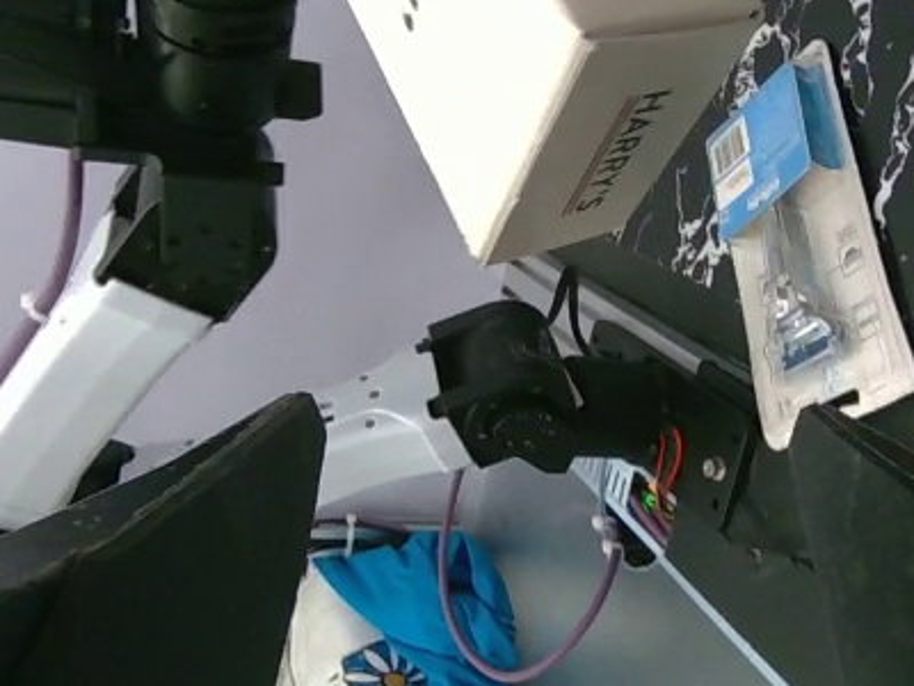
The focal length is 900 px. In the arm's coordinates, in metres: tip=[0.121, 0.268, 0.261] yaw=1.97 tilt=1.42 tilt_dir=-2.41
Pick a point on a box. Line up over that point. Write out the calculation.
Box: at (551, 17)
Spot straight below the gripper: right of the picture
Gap right in the picture ≈ 0.046 m, ignoring height (the point only appears left of the landing spot because of the viewpoint)
Gap up in the picture ≈ 0.044 m
Picture right, in the arm's axes = (cos(yaw), sin(yaw)) = (cos(1.97), sin(1.97)) = (-0.389, 0.921)
Picture up, in the arm's axes = (-sin(yaw), cos(yaw)) = (-0.921, -0.389)
Move = gap right × picture right + gap up × picture up = 0.046 × (-0.389, 0.921) + 0.044 × (-0.921, -0.389) = (-0.058, 0.025) m
Target = tip + move = (0.121, 0.268) + (-0.058, 0.025) = (0.063, 0.293) m
Length of the move = √((-0.058)² + 0.025²) = 0.063 m
Lined up already (within 0.02 m)? 0.063 ≥ 0.02, so no
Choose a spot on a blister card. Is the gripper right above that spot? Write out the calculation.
Blister card: at (826, 330)
Spot straight below the gripper: right of the picture
Gap right in the picture ≈ -0.187 m
Gap up in the picture ≈ 0.103 m
Picture right, in the arm's axes = (cos(yaw), sin(yaw)) = (cos(1.97), sin(1.97)) = (-0.389, 0.921)
Picture up, in the arm's axes = (-sin(yaw), cos(yaw)) = (-0.921, -0.389)
Move = gap right × picture right + gap up × picture up = -0.187 × (-0.389, 0.921) + 0.103 × (-0.921, -0.389) = (-0.022, -0.212) m
Target = tip + move = (0.121, 0.268) + (-0.022, -0.212) = (0.099, 0.056) m
Length of the move = √((-0.022)² + (-0.212)²) = 0.213 m
Lined up (within 0.02 m)? 0.213 ≥ 0.02, so no
